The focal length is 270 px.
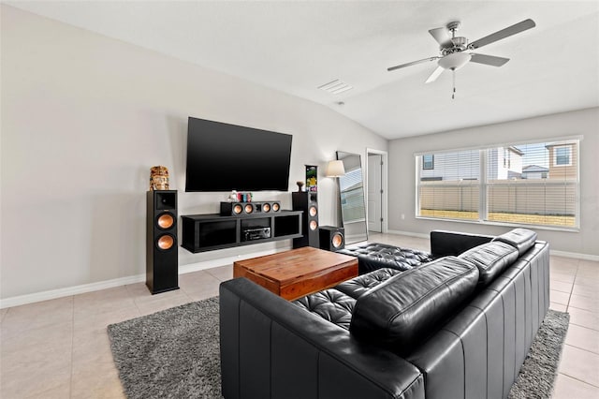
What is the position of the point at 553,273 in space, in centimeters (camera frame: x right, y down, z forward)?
(326, 94, 353)

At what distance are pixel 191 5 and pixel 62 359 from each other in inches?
118

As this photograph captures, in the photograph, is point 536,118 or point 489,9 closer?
point 489,9

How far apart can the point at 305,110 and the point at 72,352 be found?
4376 millimetres

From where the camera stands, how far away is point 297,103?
4812 mm

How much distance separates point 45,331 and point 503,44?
5245 millimetres

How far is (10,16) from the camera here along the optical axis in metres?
2.58

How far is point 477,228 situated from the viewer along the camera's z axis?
5465 mm

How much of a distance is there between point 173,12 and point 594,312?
470 cm

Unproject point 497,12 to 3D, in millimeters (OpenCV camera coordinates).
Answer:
(1903, -1795, 2641)

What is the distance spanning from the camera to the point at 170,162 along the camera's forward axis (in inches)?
139

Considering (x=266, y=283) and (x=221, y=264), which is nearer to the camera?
(x=266, y=283)

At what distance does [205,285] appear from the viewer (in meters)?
3.15

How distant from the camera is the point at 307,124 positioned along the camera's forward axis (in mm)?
4984

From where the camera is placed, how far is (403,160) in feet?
21.6

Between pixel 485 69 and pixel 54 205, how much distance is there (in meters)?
5.38

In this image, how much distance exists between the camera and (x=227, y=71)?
12.7 feet

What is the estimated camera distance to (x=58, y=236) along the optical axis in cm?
280

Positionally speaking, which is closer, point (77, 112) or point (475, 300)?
point (475, 300)

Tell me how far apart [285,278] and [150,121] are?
2.63m

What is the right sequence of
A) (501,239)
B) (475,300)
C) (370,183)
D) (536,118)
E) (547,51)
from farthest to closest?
1. (370,183)
2. (536,118)
3. (547,51)
4. (501,239)
5. (475,300)

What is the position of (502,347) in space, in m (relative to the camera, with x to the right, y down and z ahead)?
(0.86, 0.63, 1.17)

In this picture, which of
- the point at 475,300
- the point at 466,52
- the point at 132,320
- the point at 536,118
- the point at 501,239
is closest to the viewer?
the point at 475,300
